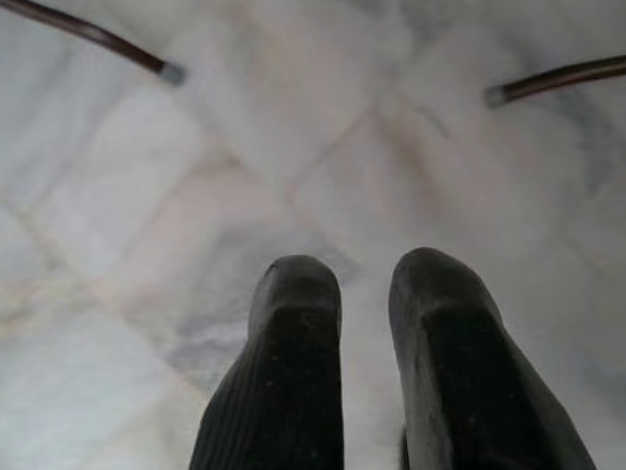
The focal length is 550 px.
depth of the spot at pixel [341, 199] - 0.669 metres.
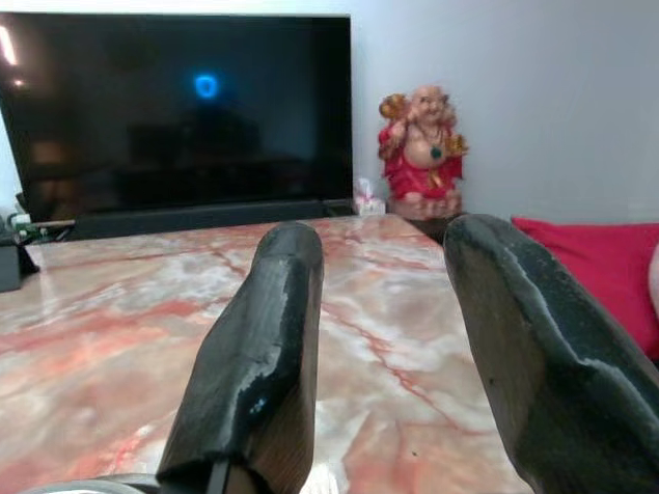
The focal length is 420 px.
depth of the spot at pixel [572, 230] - 0.901 metres.
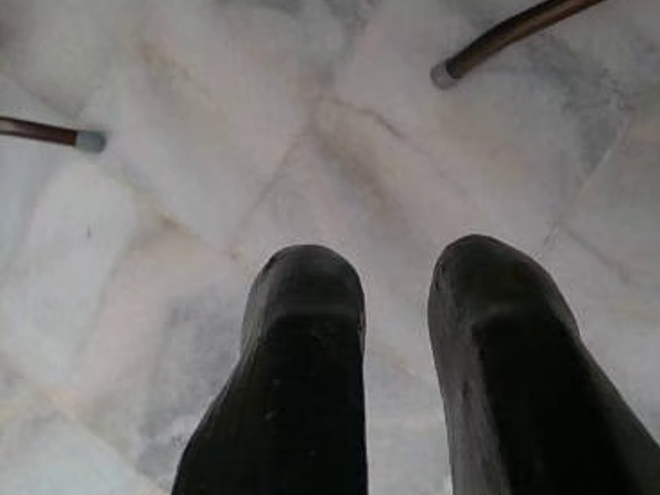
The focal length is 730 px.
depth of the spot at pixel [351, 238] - 0.721 metres.
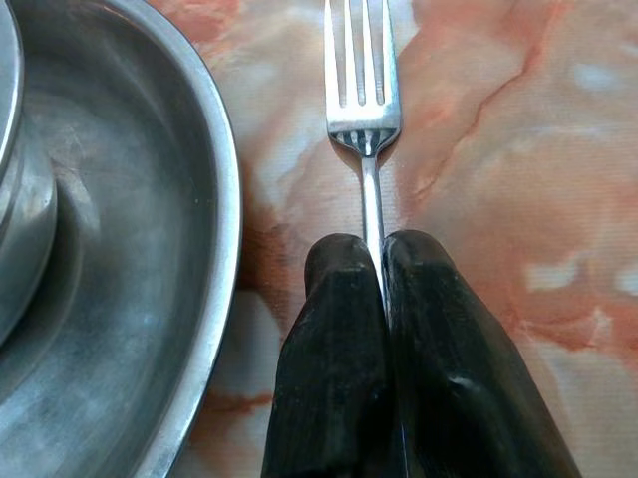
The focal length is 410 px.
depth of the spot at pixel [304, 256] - 0.106 metres.
